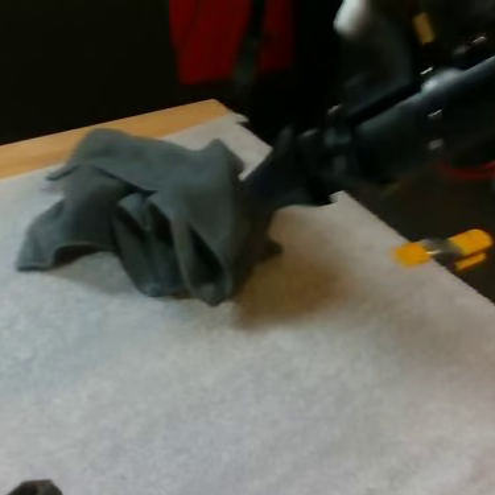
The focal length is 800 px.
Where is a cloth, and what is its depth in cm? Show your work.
Location: (157, 203)
Edge pixels: (60, 202), (265, 230)
Apparent span = sqrt((265 - 60)^2 + (230 - 202)^2) = 207 px
Physical span: about 17.9 cm
Distance = focal length * physical span / apparent span = 800 * 17.9 / 207 = 69.2 cm
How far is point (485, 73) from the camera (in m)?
0.430
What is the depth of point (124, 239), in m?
0.708
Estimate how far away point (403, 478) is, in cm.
60.6
